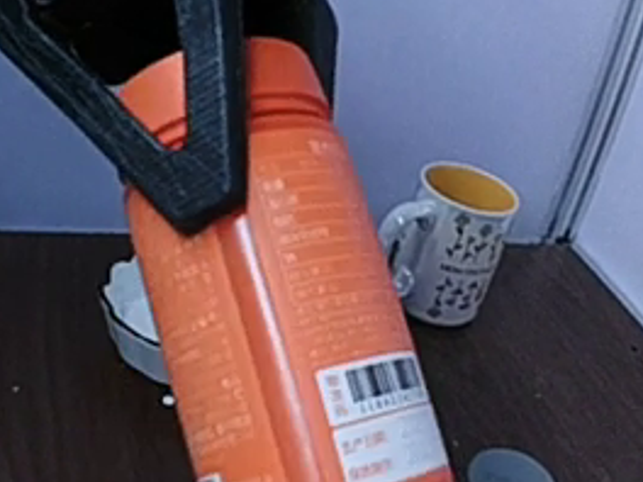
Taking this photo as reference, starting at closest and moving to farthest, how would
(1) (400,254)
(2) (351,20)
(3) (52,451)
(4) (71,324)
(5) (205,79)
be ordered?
1. (5) (205,79)
2. (3) (52,451)
3. (4) (71,324)
4. (1) (400,254)
5. (2) (351,20)

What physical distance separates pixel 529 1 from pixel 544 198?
247 millimetres

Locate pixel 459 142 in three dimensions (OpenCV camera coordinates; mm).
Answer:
(148, -105, 874)

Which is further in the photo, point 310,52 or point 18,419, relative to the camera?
point 18,419

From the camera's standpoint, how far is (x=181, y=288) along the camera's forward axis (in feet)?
0.557

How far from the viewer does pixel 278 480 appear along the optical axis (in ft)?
0.518

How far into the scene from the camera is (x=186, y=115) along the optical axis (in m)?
0.165

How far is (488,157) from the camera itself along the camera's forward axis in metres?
0.897

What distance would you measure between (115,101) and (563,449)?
0.539 meters

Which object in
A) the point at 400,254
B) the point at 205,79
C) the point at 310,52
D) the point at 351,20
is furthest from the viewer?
the point at 351,20

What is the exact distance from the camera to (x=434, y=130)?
85.4cm

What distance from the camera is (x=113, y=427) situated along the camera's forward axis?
1.725 ft

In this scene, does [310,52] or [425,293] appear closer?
[310,52]

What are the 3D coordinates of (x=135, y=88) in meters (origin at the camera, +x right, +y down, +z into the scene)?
(-0.040, -0.033, 0.173)

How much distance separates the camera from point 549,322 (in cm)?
76.9

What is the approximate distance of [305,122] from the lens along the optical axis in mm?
183

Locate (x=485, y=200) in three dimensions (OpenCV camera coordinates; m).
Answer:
(0.144, -0.035, 0.716)

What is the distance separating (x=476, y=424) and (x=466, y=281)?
0.421 ft

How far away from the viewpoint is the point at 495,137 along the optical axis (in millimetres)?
886

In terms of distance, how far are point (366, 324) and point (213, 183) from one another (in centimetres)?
4.2

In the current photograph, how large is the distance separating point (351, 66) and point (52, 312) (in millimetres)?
369

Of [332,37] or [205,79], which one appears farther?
[332,37]

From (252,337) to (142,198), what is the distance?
40mm
